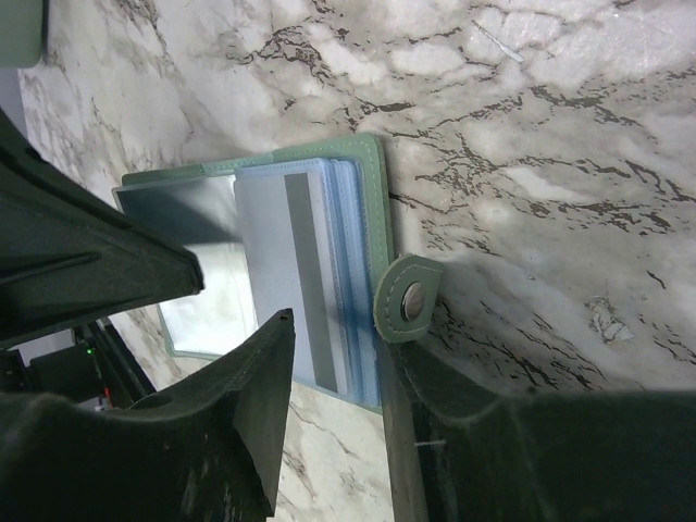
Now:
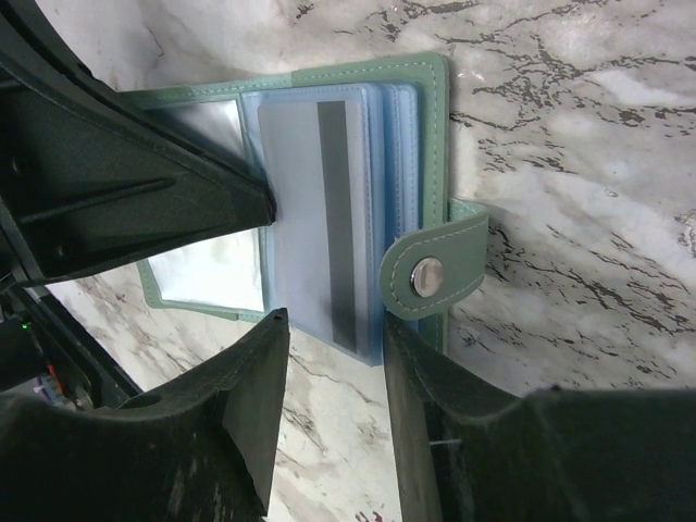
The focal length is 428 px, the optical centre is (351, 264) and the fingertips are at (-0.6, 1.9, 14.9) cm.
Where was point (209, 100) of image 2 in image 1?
[215, 175]
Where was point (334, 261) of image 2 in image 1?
[308, 310]
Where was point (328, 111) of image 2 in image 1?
[294, 182]
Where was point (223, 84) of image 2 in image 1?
[227, 161]
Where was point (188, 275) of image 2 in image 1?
[198, 329]
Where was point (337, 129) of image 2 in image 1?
[302, 196]
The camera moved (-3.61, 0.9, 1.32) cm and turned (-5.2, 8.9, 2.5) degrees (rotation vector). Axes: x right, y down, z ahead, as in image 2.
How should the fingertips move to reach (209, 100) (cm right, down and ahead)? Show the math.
In image 1: (215, 175)
Lens distortion: small
Corrected for the turn = (215, 175) rotated by (5.2, -8.9, -2.5) degrees = (128, 134)
Disparity in x = 128 - 209 = -81 px
Pixels from centre = 128 - 351 = -223 px
Depth = (focal length * move right - pixels from centre * move ahead) / disparity = (428 * (-3.61) - (-223) * 1.32) / (-81) = (-1545.08 - (-294.36)) / (-81) = -1250.72 / (-81) = 15.4 cm
Right of the camera = (x - centre x) * depth / focal length = (209 - 351) * 15.4 / 428 = -5.1 cm
Down from the camera = (y - centre y) * depth / focal length = (100 - 264) * 15.4 / 428 = -5.9 cm
Offset = (right, down, depth) - fingertips = (-5.1, -5.9, 15.4) - (-0.6, 1.9, 14.9) = (-4.5, -7.8, 0.5) cm
Between the fingers? no
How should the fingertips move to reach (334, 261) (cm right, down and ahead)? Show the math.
In image 1: (308, 310)
Lens distortion: small
Corrected for the turn = (308, 310) rotated by (5.2, -8.9, -2.5) degrees = (241, 275)
Disparity in x = 241 - 334 = -93 px
Pixels from centre = 241 - 351 = -110 px
Depth = (focal length * move right - pixels from centre * move ahead) / disparity = (428 * (-3.61) - (-110) * 1.32) / (-93) = (-1545.08 - (-145.2)) / (-93) = -1399.88 / (-93) = 15.1 cm
Right of the camera = (x - centre x) * depth / focal length = (334 - 351) * 15.1 / 428 = -0.6 cm
Down from the camera = (y - centre y) * depth / focal length = (261 - 264) * 15.1 / 428 = -0.1 cm
Offset = (right, down, depth) - fingertips = (-0.6, -0.1, 15.1) - (-0.6, 1.9, 14.9) = (0.0, -2.0, 0.2) cm
Between the fingers? no
